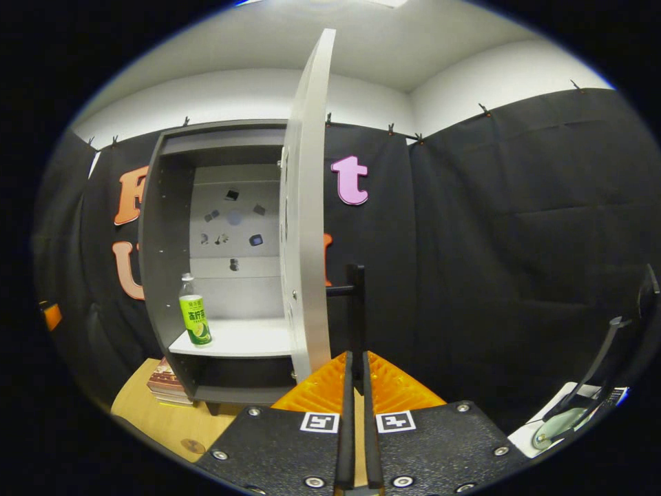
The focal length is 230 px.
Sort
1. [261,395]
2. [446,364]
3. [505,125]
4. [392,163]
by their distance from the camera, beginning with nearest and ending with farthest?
[261,395]
[505,125]
[446,364]
[392,163]

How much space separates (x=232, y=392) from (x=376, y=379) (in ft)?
2.169

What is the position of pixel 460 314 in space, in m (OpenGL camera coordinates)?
(0.627, -0.371, -0.897)

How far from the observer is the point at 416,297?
3.952 feet

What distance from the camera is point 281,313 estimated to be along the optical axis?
68.8 centimetres

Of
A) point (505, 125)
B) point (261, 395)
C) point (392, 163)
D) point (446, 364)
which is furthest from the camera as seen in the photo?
point (392, 163)

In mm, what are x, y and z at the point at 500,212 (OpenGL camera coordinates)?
(716, 180, -725)

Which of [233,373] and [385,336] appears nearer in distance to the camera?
[233,373]

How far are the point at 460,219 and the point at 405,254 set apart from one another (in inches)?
15.09

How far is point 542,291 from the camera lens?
51.4 cm

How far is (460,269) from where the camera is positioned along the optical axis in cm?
92.6

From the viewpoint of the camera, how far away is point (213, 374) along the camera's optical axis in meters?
0.556

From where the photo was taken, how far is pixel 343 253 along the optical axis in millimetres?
1079

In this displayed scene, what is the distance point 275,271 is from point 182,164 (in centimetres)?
48.7

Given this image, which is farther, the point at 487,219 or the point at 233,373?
the point at 487,219

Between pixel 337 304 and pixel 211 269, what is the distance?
64.3cm

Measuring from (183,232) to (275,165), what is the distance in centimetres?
38.8

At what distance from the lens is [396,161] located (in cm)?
120.5

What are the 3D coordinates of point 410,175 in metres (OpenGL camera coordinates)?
(0.484, 0.514, -1.229)

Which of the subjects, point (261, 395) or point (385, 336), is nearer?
point (261, 395)

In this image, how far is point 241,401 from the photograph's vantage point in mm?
448

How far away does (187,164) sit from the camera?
0.535 meters

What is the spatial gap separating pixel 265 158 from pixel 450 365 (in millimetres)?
1351
